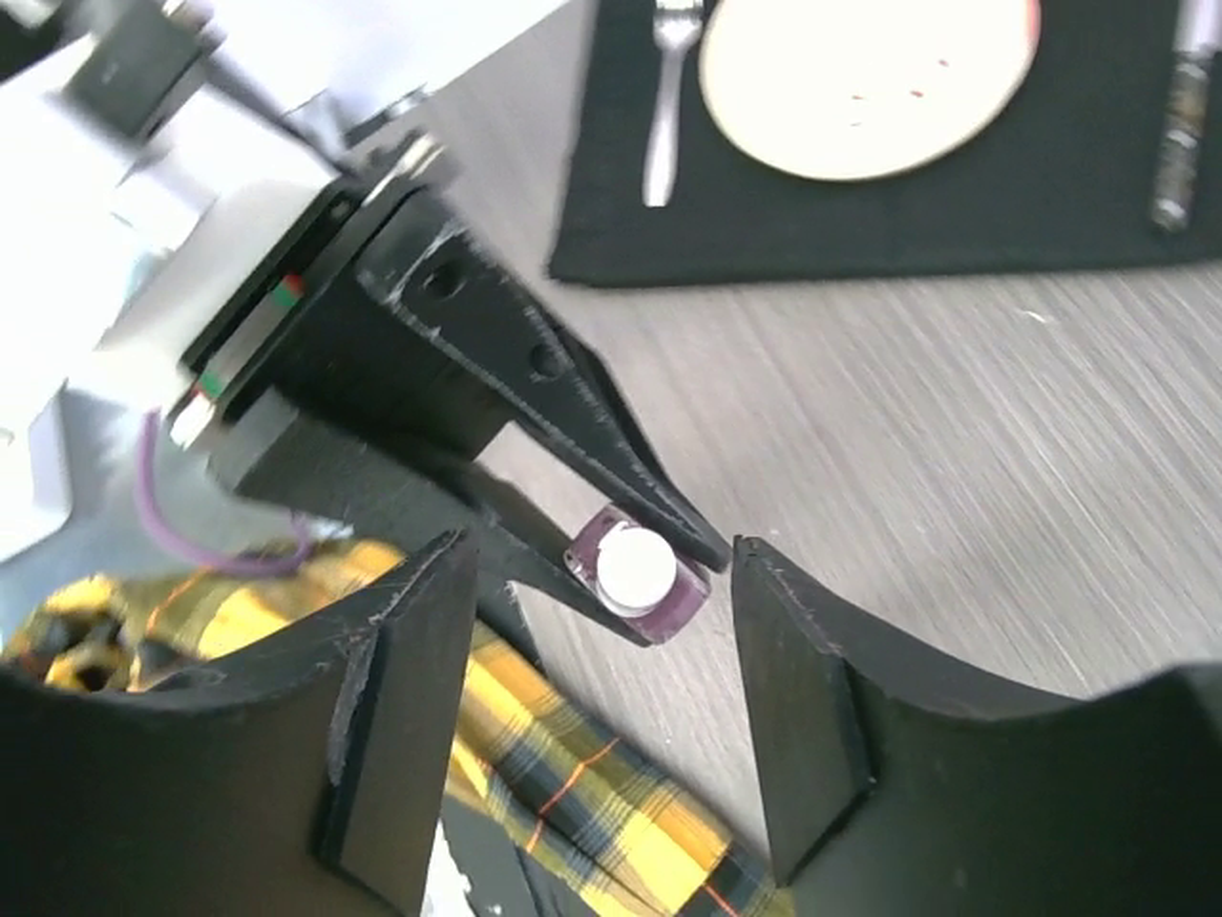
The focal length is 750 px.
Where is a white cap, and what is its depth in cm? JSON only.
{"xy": [638, 564], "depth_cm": 17.8}
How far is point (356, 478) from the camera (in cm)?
15.8
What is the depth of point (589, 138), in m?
0.564
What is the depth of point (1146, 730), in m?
0.037
